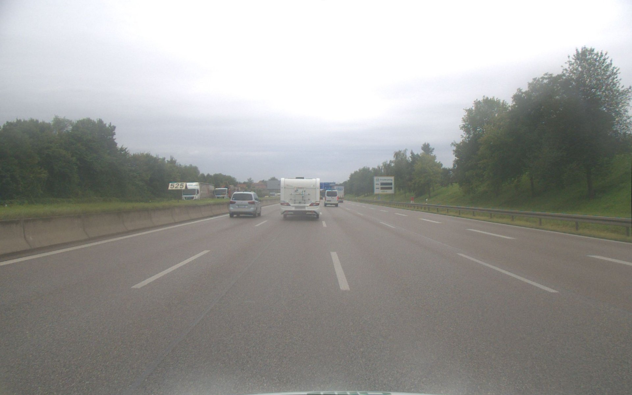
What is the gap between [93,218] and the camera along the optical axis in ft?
58.8

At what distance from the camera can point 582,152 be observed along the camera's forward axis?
45.4 m

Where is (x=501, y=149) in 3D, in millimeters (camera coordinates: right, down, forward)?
(20162, -4817, 59576)

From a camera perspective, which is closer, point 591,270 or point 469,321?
point 469,321

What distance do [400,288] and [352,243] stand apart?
8.43 m

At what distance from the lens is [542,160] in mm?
45760

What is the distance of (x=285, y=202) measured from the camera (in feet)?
104

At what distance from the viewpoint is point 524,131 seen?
53.8 metres

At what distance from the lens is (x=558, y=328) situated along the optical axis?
6236mm

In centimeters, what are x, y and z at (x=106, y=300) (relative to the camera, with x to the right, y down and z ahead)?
(-308, 146, 763)

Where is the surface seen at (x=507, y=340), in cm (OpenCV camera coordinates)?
(202, 151, 576)

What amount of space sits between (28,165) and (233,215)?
154 feet

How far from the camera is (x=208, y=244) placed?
1631cm

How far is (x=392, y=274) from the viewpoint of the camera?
34.5 feet

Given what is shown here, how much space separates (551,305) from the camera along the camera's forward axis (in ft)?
25.1

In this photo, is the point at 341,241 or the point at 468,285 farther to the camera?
the point at 341,241

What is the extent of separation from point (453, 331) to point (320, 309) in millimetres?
1876

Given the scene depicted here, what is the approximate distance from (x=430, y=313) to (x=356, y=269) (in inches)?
168

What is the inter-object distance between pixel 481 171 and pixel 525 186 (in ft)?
18.4

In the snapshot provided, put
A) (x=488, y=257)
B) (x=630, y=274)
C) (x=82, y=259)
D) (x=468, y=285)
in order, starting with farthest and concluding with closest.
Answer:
(x=488, y=257) > (x=82, y=259) > (x=630, y=274) > (x=468, y=285)

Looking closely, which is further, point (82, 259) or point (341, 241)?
point (341, 241)

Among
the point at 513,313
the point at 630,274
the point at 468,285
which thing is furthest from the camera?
the point at 630,274

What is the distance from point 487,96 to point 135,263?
218 ft
